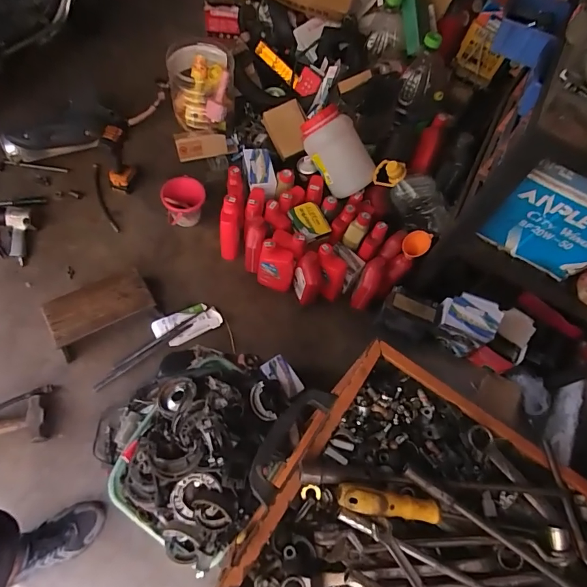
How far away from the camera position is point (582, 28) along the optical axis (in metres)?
0.701

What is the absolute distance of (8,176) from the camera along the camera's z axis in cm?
165.0

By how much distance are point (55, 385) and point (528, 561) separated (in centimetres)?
128.5

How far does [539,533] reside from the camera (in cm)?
47.1

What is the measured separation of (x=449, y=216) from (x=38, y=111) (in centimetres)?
175.5

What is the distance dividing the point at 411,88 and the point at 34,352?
1662 millimetres

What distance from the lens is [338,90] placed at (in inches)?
58.46

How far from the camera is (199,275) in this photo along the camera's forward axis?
4.924ft

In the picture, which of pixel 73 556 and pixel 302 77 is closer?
pixel 73 556

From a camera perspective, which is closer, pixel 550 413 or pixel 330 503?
pixel 330 503

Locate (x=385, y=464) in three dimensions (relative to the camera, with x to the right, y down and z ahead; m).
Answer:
(0.111, 0.205, 0.487)

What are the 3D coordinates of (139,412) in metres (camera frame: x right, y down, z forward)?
(-0.460, 0.357, 1.216)

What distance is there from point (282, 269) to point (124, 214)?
0.709 meters

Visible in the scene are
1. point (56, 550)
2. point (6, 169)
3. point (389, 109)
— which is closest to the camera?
point (56, 550)

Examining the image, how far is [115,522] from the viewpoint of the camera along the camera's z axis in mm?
1115

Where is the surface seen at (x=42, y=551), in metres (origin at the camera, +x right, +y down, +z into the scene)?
(-0.612, 0.628, 0.988)

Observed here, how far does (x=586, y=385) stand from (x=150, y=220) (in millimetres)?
1645

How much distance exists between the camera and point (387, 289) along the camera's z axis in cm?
143.3

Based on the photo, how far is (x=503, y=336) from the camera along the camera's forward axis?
1377 mm

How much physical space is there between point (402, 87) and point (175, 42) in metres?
1.524

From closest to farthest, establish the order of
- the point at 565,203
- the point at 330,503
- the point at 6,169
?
1. the point at 330,503
2. the point at 565,203
3. the point at 6,169

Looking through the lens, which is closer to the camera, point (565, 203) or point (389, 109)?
point (565, 203)

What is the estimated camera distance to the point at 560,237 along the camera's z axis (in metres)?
0.989
